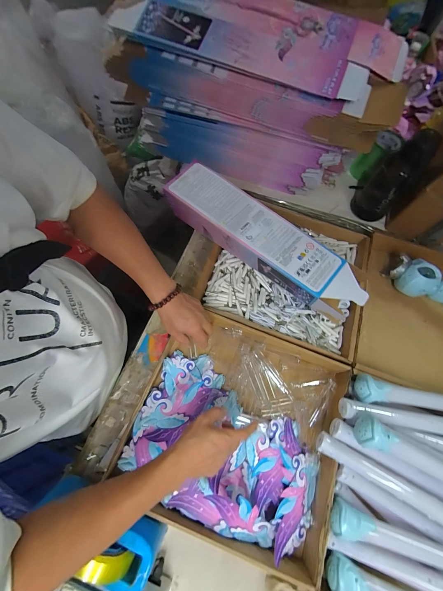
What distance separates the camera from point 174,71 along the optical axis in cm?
49.3

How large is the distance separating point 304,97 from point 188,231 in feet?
2.719

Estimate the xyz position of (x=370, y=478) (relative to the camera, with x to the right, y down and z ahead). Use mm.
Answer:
(258, 317, 403)

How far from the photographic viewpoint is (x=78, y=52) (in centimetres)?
108.8

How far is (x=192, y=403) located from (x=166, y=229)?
100.1 centimetres

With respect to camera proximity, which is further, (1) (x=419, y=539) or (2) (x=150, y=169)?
(2) (x=150, y=169)

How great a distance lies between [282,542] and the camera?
390 mm

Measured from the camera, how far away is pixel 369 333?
1.947 ft

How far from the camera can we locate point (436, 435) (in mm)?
439

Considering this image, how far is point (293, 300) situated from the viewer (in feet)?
1.856

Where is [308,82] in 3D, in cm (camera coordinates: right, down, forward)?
(16.6, -40.4, 44.3)

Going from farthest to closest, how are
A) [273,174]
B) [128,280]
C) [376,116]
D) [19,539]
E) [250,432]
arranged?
[128,280] > [273,174] > [376,116] > [250,432] > [19,539]

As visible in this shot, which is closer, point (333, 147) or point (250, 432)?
point (250, 432)

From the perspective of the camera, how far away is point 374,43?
0.463m

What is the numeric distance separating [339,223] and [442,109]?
1.279 ft

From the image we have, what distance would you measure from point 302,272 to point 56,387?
0.418 meters

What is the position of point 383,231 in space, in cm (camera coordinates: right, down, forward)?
(47.7, -18.9, 68.4)

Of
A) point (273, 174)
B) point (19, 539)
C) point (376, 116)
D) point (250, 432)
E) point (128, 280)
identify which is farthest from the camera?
point (128, 280)

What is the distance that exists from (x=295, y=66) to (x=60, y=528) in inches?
31.37

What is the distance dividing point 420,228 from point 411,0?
6.891 feet

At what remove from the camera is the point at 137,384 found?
501mm

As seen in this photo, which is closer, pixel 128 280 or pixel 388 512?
pixel 388 512

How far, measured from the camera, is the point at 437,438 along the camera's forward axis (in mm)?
437
